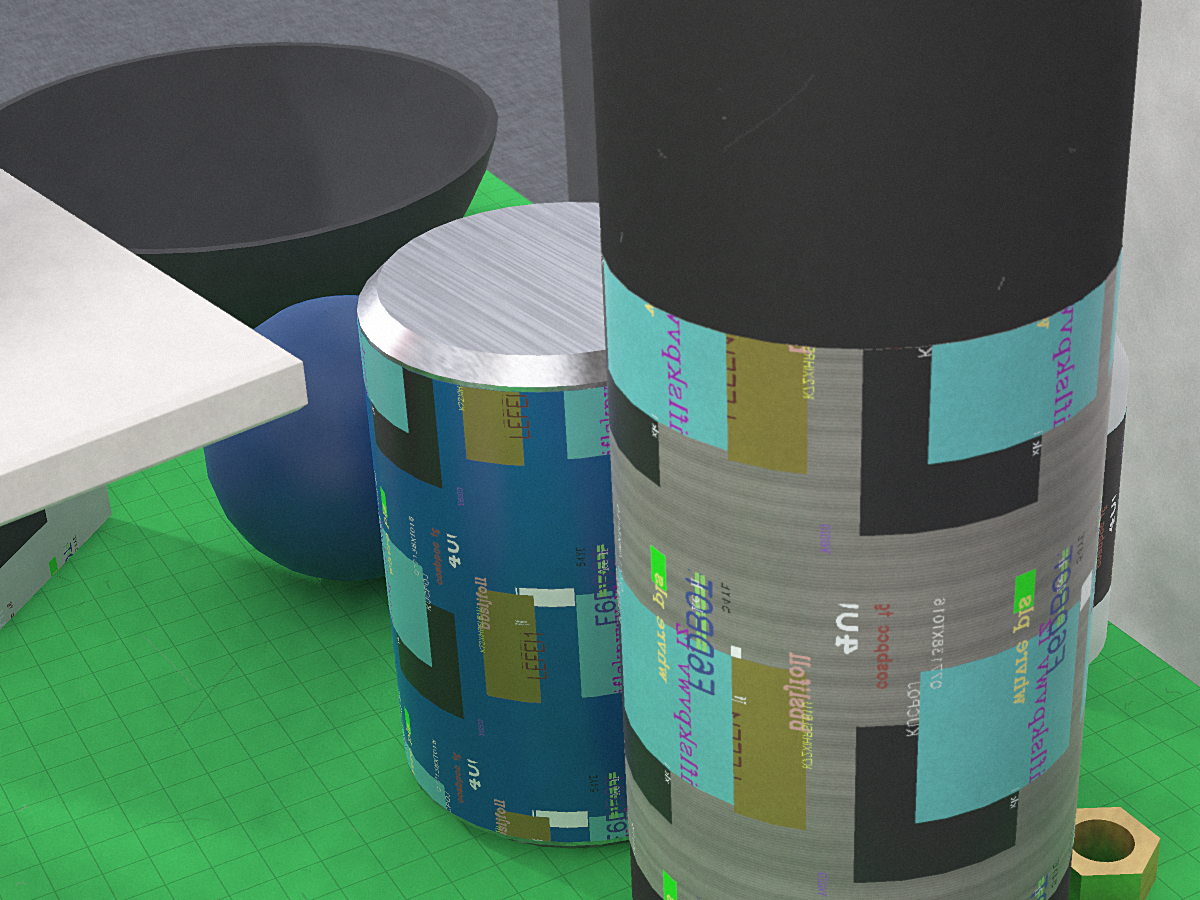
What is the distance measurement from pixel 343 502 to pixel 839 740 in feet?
0.617

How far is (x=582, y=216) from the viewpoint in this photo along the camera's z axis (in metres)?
0.431

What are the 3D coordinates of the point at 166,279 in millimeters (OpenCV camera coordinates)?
(-58, -23, 295)

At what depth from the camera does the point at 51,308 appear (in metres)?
0.289

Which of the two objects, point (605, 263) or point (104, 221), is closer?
point (605, 263)

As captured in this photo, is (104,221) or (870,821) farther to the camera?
(104,221)

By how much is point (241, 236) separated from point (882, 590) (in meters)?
0.416

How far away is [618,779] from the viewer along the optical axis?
1.387 ft

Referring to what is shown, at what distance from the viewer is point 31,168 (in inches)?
26.14

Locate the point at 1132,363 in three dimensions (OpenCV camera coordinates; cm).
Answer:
(19.6, -3.2, 80.9)

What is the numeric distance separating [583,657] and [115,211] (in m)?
0.330

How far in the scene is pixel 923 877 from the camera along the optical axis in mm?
337

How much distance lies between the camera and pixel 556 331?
1.273ft

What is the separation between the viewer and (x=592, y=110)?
2454 millimetres

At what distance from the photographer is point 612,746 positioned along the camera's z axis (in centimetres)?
41.8

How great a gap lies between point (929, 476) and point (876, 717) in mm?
41

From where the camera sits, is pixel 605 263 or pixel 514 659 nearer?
pixel 605 263
